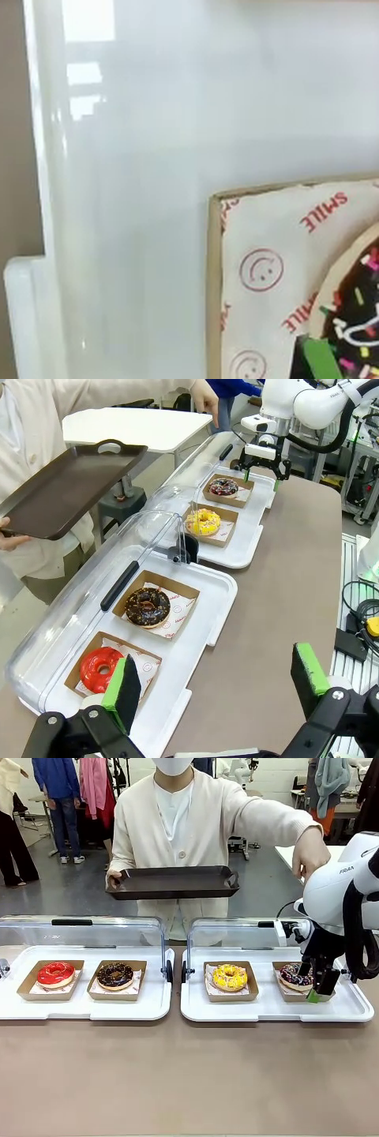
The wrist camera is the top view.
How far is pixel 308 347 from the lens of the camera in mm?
132

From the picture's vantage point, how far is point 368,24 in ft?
0.694

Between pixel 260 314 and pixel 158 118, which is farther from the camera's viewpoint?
pixel 260 314

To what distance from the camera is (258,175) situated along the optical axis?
0.721 ft

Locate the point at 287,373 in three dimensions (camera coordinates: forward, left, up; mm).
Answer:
(240, -44, -79)

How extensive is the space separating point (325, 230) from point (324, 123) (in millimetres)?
42

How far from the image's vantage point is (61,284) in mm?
206

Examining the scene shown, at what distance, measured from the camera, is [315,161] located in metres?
0.221

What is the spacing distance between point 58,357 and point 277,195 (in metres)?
0.104

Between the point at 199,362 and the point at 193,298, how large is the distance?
0.098ft

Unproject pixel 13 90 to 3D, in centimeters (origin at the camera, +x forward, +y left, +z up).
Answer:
(20.8, 6.6, 3.8)

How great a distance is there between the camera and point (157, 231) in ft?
0.719

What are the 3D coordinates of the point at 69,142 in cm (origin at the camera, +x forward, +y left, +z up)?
(20.5, 4.3, 1.7)

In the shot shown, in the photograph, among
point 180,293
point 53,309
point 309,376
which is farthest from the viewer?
point 180,293

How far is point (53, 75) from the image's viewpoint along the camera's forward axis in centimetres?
19.7

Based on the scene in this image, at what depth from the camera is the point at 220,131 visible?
8.43 inches

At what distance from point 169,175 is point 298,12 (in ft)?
0.259

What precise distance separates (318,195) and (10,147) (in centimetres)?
12.0

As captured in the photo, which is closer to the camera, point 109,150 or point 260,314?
point 109,150

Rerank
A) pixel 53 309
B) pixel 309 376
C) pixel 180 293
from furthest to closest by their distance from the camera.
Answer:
pixel 180 293 > pixel 53 309 > pixel 309 376

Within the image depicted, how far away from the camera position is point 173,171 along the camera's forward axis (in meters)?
0.215

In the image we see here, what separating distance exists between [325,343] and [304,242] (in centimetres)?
9.5
